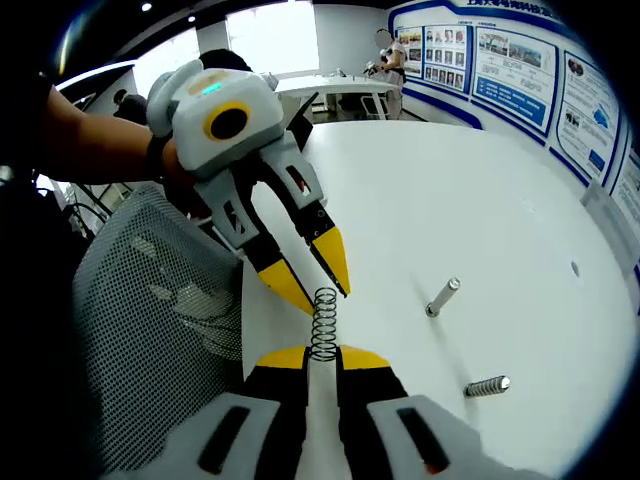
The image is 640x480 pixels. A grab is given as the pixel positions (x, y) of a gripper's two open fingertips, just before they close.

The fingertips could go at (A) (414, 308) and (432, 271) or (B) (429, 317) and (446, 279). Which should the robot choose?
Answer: B

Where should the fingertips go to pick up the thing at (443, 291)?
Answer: [[420, 279], [462, 319]]

